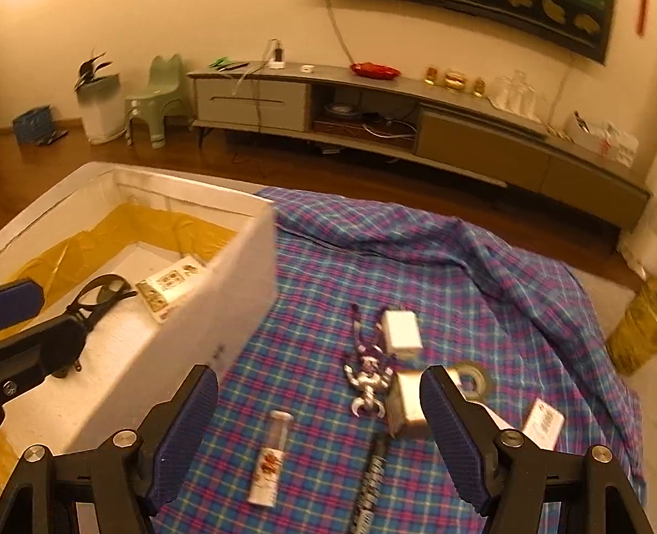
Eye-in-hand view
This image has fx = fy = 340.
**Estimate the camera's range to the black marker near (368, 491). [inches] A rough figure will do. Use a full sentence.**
The camera is separated from the black marker near (368, 491) by 8in.

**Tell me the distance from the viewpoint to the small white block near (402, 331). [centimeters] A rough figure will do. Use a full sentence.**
The small white block near (402, 331) appears at a camera distance of 32cm.

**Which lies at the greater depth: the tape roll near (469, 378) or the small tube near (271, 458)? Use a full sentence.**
Depth comparison of the tape roll near (469, 378) and the small tube near (271, 458): the farther is the tape roll.

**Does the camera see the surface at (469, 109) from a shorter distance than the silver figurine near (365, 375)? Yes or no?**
no

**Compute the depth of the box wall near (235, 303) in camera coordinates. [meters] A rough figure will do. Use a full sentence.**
The box wall near (235, 303) sits 0.27m from the camera.

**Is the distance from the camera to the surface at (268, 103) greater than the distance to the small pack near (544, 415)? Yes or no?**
yes

